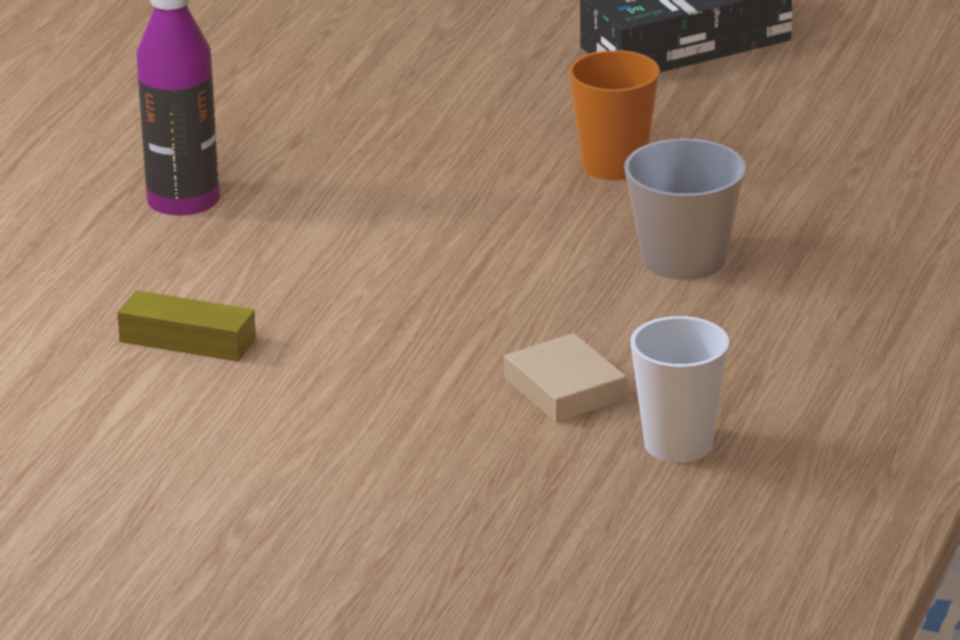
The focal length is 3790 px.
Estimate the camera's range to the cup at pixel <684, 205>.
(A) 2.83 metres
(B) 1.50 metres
A
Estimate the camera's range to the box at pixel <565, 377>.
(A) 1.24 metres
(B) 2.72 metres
B
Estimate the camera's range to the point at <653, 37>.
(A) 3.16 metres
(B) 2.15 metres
A
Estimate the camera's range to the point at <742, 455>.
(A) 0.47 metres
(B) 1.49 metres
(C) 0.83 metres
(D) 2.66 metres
D
